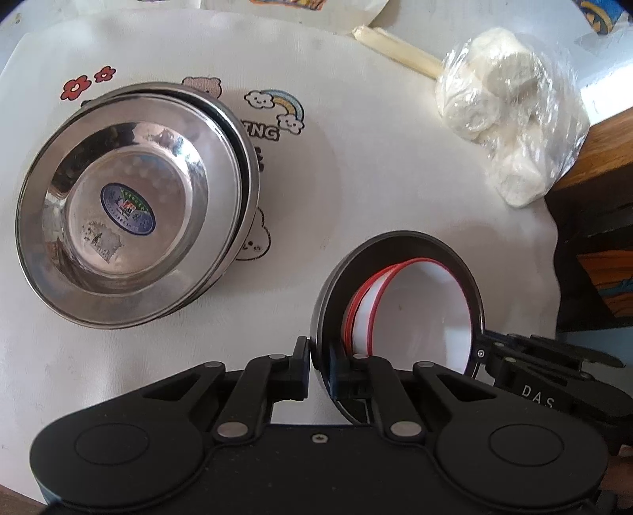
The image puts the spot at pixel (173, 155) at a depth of 17.2 centimeters.
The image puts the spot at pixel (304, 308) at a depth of 20.3 centimeters.
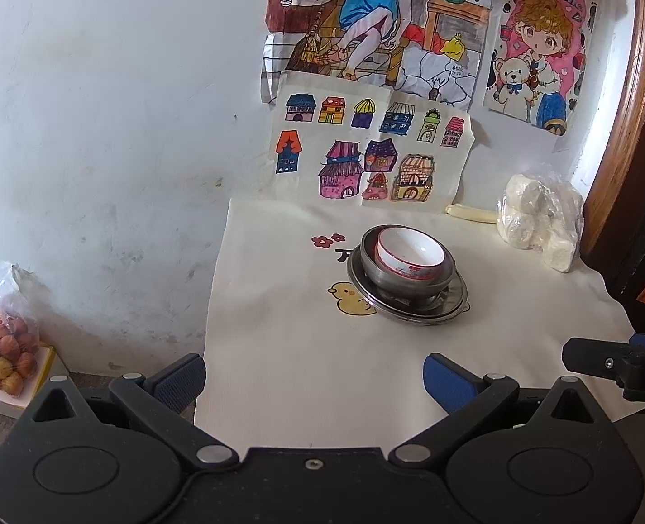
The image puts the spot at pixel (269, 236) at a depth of 50.2 centimeters.
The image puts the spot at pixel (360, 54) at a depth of 45.9 centimeters.
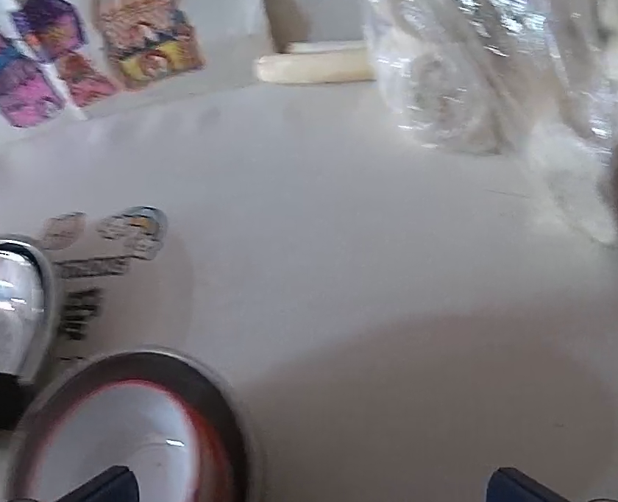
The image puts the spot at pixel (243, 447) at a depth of 18.9 centimeters.
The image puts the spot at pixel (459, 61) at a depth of 27.2 centimeters.
